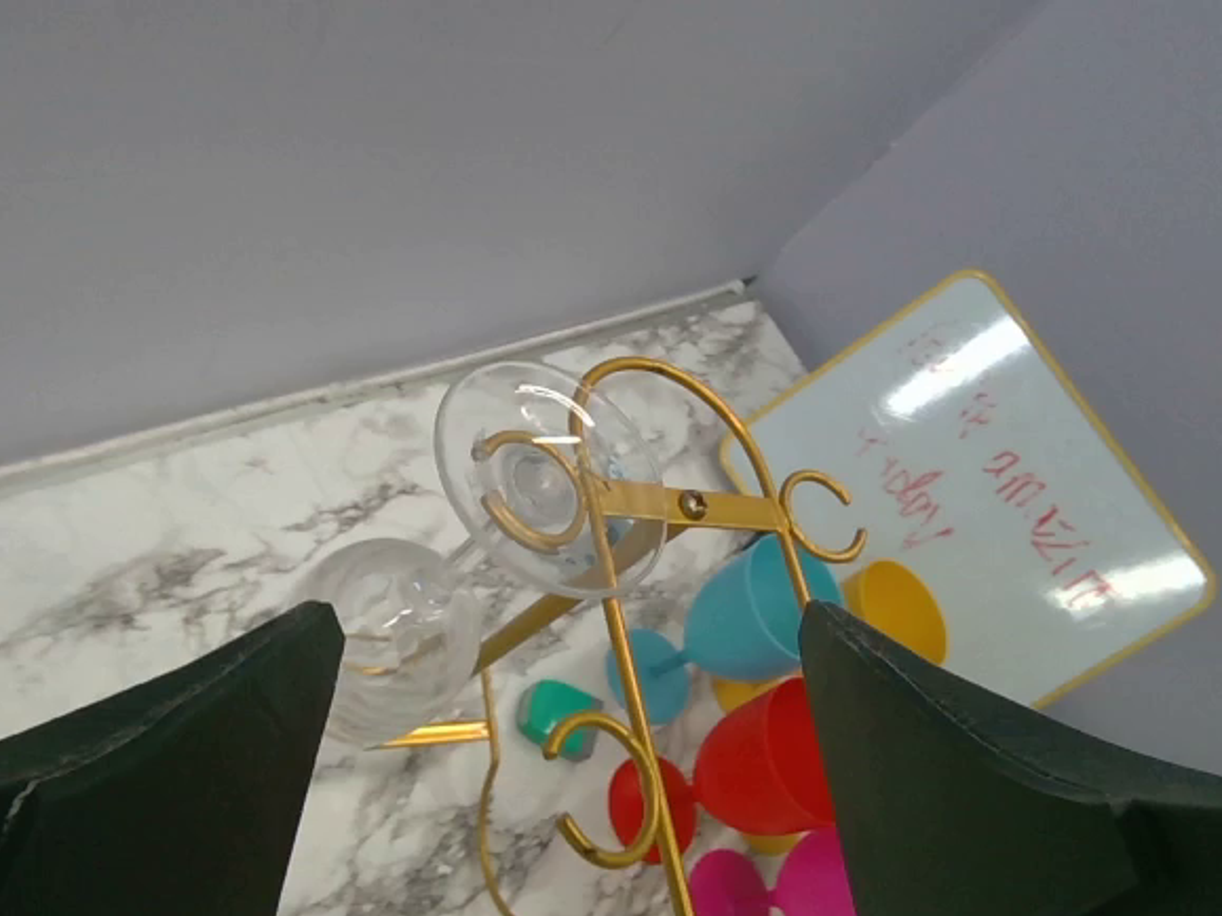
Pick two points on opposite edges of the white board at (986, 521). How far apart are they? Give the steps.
Actual span ≈ 34.8 cm
Edges: (854, 346), (1098, 670)
Span in the image = √((1098 − 854)² + (670 − 346)²) = 406 px
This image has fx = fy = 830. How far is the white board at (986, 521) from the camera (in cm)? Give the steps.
Depth = focal length × actual span ÷ span in the image = 830 × 34.8 ÷ 406 = 71.1 cm
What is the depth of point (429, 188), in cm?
45.6
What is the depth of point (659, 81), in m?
0.488
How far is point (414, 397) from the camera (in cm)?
63.5
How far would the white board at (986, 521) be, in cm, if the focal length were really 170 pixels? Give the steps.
Depth = focal length × actual span ÷ span in the image = 170 × 34.8 ÷ 406 = 14.6 cm
